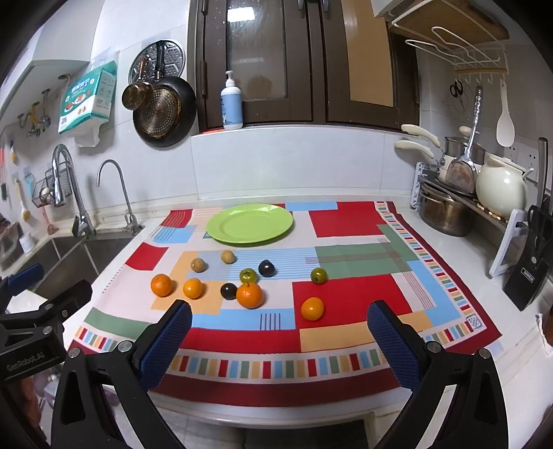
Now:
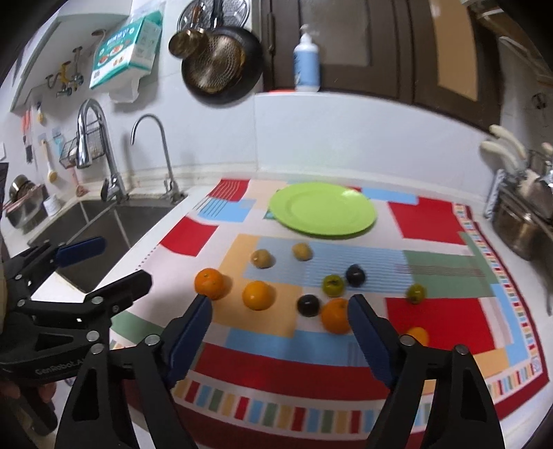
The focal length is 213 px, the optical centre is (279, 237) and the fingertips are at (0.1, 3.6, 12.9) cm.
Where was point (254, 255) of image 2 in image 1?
[192, 262]
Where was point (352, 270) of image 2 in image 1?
[263, 264]
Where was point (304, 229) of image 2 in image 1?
[232, 241]
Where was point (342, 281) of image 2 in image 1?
[255, 272]
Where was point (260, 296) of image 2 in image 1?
[194, 288]
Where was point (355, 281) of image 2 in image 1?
[267, 272]
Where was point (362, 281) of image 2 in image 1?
[273, 272]
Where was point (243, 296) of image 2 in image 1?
[183, 290]
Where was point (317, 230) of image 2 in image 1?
[242, 241]
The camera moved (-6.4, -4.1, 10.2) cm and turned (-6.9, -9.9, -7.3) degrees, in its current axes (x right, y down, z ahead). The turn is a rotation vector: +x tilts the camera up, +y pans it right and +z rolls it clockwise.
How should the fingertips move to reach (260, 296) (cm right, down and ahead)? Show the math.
Match in image 1: (194, 288)
Lens distortion: small
With the camera's turn undone = (194, 288) rotated by (6.9, 9.9, 7.3) degrees = (232, 251)
Shift in y = 251 - 296 = -45 px
Pixels from centre = 251 - 237 = 14 px
Depth = (focal length * move down - pixels from centre * move ahead) / shift = (213 * (-4.1) - 14 * 10.2) / (-45) = (-873.3 - 142.8) / (-45) = -1016.1 / (-45) = 22.6 cm
Right of the camera: about -2.2 cm
Down from the camera: about 6.4 cm
From the fingertips = (right, down, depth) - fingertips = (-2.2, 6.4, 22.6) - (0.1, 3.6, 12.9) = (-2.3, 2.8, 9.7) cm
Between the fingers? no
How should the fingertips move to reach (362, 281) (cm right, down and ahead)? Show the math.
Match in image 1: (273, 272)
Lens distortion: too large to triangulate
Estimated depth: about 25.8 cm
Right of the camera: about 10.8 cm
Down from the camera: about 5.7 cm
From the fingertips = (right, down, depth) - fingertips = (10.8, 5.7, 25.8) - (0.1, 3.6, 12.9) = (10.7, 2.1, 12.9) cm
Between the fingers? no
